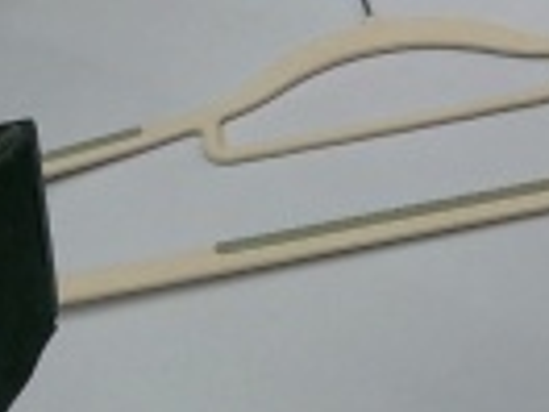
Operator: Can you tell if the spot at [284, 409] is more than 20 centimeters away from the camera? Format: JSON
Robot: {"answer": true}
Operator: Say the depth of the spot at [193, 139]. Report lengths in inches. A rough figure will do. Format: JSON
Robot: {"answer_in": 14}
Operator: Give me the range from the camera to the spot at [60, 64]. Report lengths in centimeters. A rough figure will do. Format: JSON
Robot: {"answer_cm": 41}
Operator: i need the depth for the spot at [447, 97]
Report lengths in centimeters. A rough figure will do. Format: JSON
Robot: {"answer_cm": 35}
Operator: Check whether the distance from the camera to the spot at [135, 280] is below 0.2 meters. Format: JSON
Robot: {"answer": false}
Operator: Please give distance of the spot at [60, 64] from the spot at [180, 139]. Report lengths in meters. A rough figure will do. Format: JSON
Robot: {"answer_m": 0.09}
